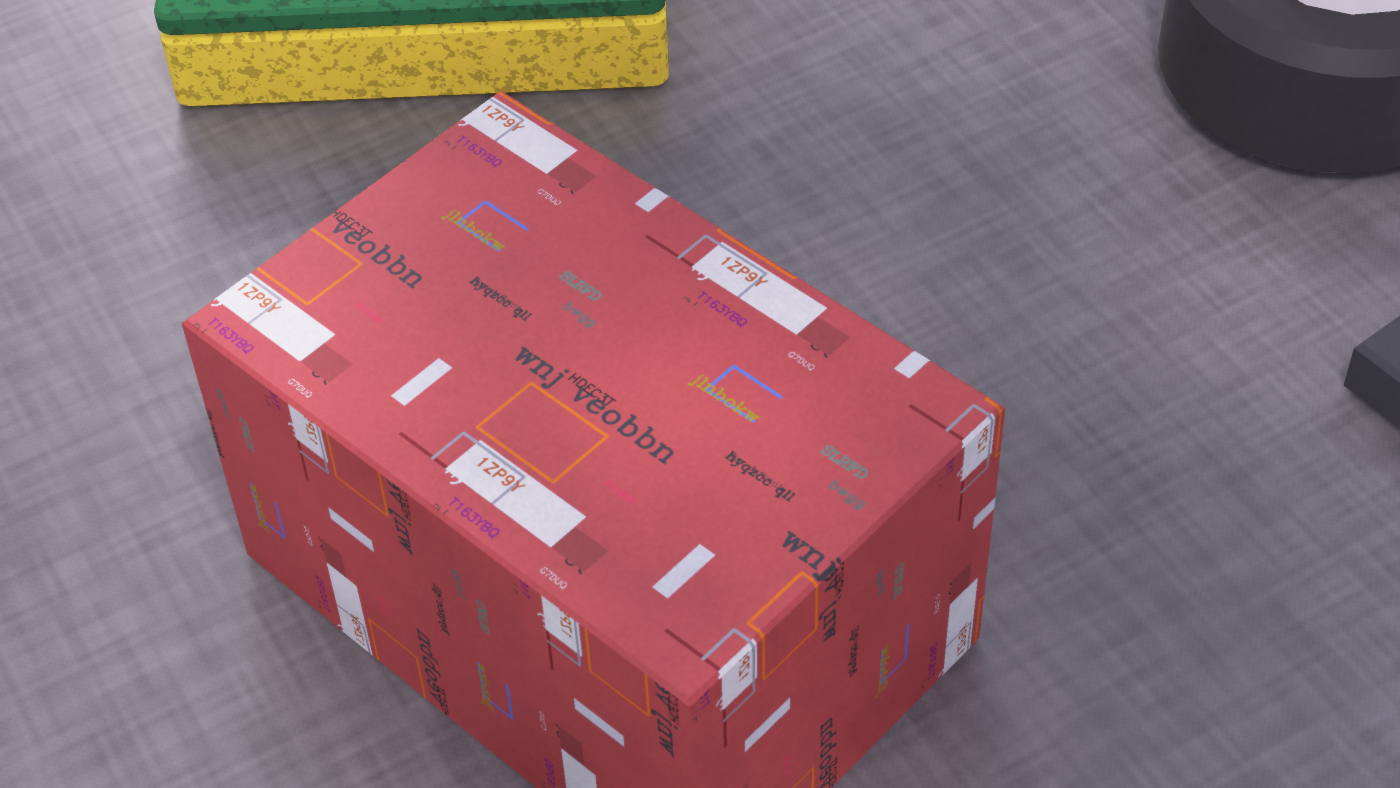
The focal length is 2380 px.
How much distance separates the camera from the box at 600,470? Answer in a sentence. -> It's 37.6 cm away.
What distance is the spot at 776,781 from the camera at? Answer in a sentence. -> That's 39.1 cm.
Please report the distance between the lens and the spot at 251,575. Tell me briefly. -> Somewhere near 44.8 cm.
